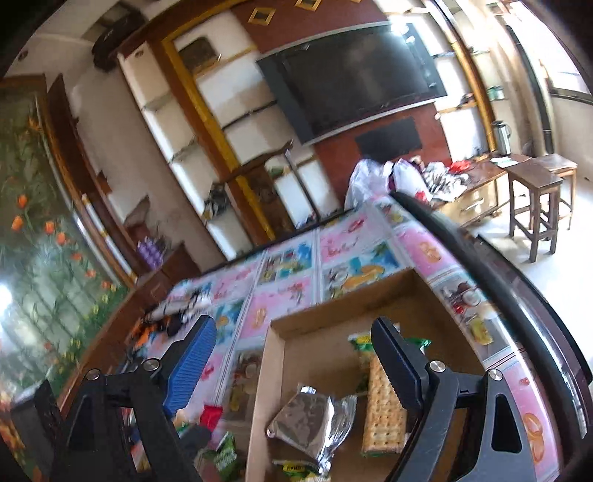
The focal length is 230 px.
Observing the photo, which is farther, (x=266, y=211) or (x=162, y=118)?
(x=162, y=118)

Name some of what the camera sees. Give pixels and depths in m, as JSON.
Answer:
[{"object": "box", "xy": [333, 319], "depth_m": 0.290}, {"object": "silver packet", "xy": [311, 419], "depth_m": 0.166}]

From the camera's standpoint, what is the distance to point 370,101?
3.868 feet

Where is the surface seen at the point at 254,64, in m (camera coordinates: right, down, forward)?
(-0.261, -1.321, 1.138)

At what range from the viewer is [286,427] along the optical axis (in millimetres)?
170

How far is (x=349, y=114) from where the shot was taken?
48.23 inches

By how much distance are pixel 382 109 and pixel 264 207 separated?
1044 millimetres

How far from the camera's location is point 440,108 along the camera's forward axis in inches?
49.14

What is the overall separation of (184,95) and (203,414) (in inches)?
67.16

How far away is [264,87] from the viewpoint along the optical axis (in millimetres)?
1228

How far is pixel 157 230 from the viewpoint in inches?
67.80

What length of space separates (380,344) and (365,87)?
160.0cm

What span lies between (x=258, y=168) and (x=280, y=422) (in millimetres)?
1089

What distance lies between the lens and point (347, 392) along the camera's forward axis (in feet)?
0.65

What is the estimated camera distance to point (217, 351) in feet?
1.17

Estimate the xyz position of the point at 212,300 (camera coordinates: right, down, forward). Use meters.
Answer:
(-0.200, 0.111, 0.535)

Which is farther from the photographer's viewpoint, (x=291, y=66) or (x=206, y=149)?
(x=206, y=149)
